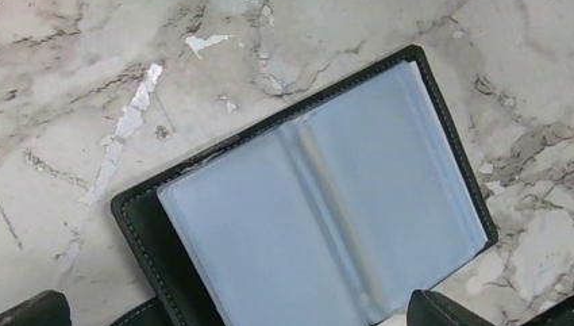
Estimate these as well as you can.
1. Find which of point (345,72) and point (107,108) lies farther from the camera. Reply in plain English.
Of point (345,72) and point (107,108), the more remote from the camera is point (345,72).
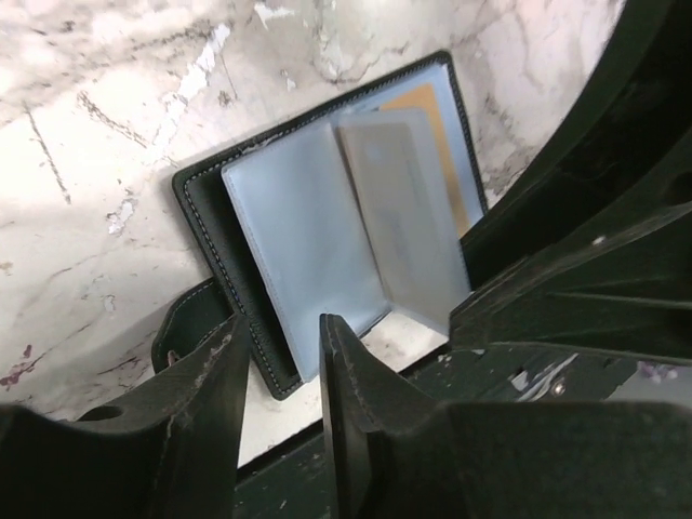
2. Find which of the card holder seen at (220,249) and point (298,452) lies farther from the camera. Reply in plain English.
Of the card holder seen at (220,249) and point (298,452), the more remote from the camera is point (298,452).
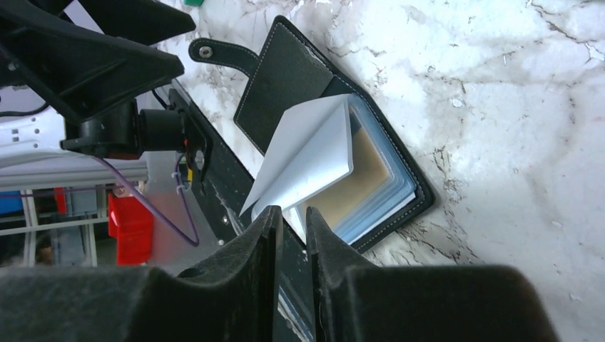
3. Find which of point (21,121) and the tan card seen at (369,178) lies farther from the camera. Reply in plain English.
Of point (21,121) and the tan card seen at (369,178), the more remote from the camera is point (21,121).
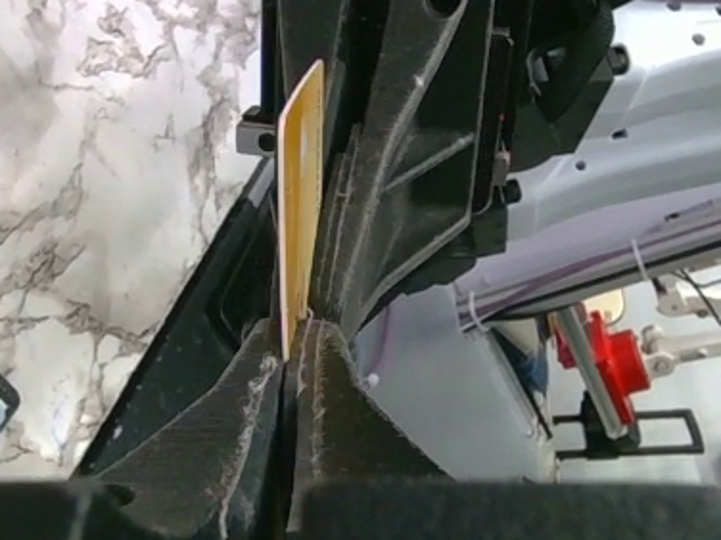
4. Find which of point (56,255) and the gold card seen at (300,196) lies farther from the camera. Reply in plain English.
Of point (56,255) and the gold card seen at (300,196), the more remote from the camera is point (56,255).
